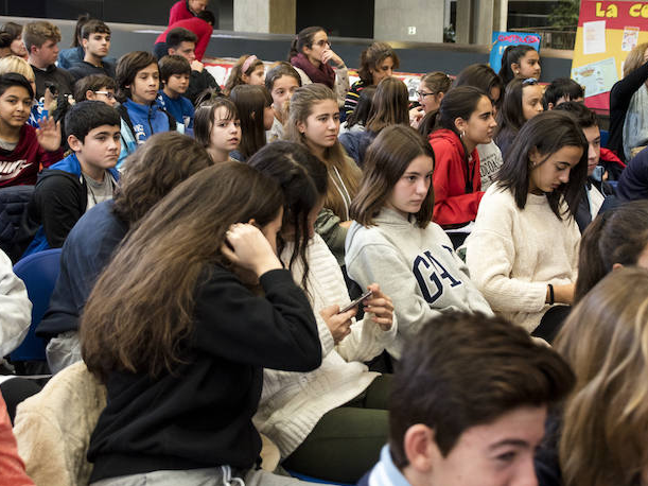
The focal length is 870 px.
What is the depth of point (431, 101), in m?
5.547
